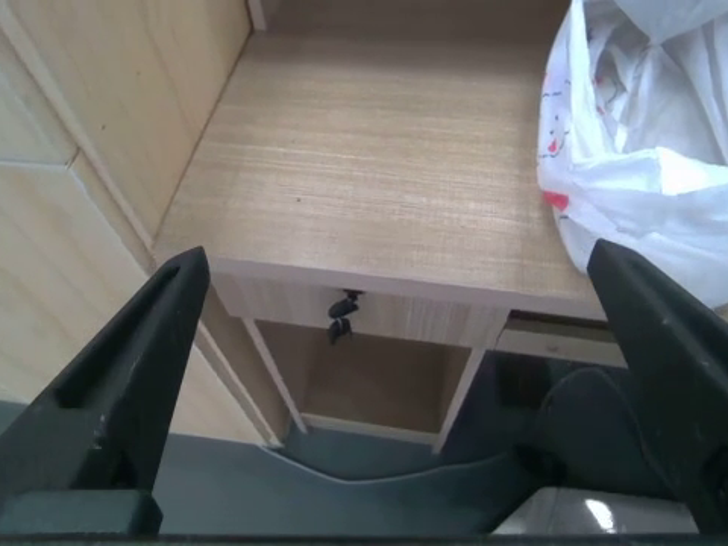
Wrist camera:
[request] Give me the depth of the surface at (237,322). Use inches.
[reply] ~23.9in
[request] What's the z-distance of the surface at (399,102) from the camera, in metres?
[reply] ~0.484m
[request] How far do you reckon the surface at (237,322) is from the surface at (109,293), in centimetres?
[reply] ~18.5cm
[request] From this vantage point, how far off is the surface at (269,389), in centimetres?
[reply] ~79.1cm
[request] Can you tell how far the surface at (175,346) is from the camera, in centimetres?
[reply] ~10.6cm
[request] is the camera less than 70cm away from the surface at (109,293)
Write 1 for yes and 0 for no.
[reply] 1
